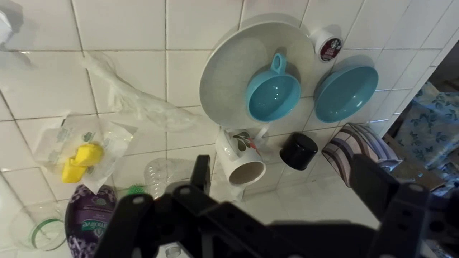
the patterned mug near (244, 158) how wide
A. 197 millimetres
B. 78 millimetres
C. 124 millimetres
B
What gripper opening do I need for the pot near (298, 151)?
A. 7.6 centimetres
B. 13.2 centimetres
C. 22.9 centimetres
A
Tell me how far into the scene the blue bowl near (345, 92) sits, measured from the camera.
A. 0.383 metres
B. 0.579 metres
B
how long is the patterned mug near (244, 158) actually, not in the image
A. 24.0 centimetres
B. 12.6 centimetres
B
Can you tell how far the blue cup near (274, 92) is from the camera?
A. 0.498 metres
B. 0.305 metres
A
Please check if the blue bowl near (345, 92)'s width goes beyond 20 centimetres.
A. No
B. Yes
A
